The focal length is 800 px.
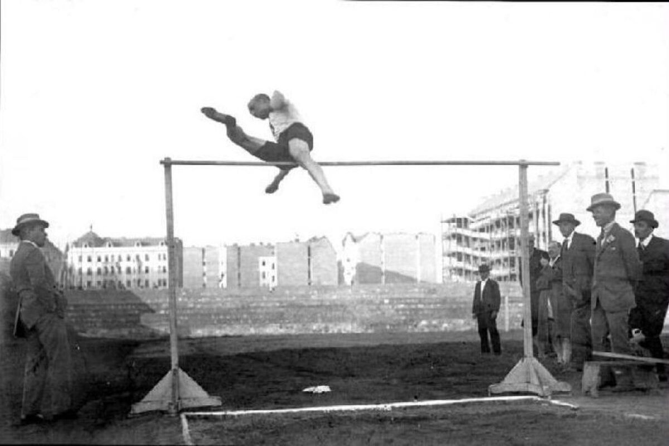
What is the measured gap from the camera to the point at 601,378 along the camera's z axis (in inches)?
327

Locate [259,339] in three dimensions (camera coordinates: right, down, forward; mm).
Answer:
(-2428, 3782, 25766)

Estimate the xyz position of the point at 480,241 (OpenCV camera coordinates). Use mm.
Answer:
(2812, 359, 15289)

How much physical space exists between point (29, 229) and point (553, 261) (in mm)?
7871

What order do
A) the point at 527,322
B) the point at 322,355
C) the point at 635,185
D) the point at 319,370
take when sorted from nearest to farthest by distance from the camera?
the point at 527,322 < the point at 319,370 < the point at 322,355 < the point at 635,185

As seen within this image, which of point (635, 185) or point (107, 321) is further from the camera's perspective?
point (635, 185)

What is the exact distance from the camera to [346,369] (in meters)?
13.1

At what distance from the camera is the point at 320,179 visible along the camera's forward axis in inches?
294

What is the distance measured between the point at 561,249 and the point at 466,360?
4063mm

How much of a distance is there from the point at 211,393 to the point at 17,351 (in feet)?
27.6

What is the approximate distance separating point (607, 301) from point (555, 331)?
410 cm

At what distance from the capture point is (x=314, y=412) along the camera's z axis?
7.39 m

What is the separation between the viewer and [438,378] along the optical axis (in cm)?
1116

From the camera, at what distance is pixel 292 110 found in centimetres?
768

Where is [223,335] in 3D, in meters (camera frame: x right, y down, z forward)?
(-4.28, 4.33, 30.64)

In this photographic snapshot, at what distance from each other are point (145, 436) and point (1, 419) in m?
2.30

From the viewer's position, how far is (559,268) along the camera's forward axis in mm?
11609

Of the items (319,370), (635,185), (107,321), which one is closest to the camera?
(319,370)

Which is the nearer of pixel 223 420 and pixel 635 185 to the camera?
pixel 223 420

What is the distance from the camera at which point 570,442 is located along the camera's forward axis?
18.9 ft

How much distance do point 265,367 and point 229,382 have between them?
9.75 ft

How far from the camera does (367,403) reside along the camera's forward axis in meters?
8.25

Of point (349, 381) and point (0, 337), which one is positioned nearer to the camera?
point (349, 381)
